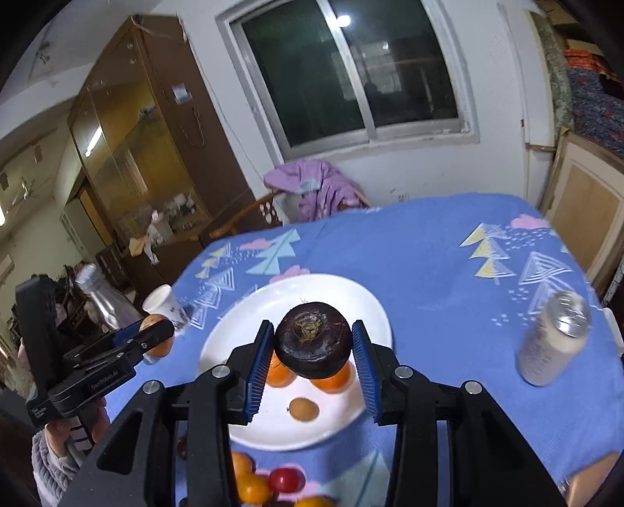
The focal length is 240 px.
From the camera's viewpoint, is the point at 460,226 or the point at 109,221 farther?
the point at 109,221

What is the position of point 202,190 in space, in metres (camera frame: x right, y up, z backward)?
(-0.575, 0.394, -1.111)

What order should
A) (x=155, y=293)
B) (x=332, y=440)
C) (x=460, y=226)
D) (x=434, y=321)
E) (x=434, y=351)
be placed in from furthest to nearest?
(x=155, y=293) > (x=460, y=226) > (x=434, y=321) > (x=434, y=351) > (x=332, y=440)

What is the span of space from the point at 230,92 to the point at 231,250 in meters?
1.10

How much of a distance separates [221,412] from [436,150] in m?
1.33

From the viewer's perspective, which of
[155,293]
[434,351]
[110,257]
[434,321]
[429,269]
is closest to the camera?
[434,351]

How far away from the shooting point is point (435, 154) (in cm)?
103.0

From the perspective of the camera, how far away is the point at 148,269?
55.35 inches

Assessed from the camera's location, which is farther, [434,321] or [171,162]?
[171,162]

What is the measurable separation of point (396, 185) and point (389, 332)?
1.15m

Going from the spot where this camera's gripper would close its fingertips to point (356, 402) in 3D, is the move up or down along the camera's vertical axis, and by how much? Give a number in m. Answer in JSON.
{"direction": "down", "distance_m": 0.099}

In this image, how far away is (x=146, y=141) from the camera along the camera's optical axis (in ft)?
3.17

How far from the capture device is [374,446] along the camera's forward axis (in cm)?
18.3

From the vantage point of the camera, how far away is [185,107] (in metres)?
0.93

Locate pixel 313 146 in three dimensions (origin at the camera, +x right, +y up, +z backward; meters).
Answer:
(0.001, 0.728, -1.333)

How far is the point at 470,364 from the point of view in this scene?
0.21 m

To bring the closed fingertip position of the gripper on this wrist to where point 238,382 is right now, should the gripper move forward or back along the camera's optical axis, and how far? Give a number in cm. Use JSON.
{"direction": "back", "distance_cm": 5.5}

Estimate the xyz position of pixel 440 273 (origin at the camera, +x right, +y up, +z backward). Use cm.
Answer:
(19.1, -1.1, -32.5)

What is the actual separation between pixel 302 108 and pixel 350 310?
135.1 centimetres

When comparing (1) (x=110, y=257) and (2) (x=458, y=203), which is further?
(1) (x=110, y=257)

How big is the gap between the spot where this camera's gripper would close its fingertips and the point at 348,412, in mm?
130

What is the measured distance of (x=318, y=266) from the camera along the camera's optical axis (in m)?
0.43

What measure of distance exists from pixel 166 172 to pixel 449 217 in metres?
1.35

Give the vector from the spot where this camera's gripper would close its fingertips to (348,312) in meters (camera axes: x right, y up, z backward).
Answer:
(0.046, -0.025, -0.188)

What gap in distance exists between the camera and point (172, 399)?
2.44 inches

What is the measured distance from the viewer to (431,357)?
23.9 centimetres

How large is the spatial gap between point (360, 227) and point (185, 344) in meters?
0.42
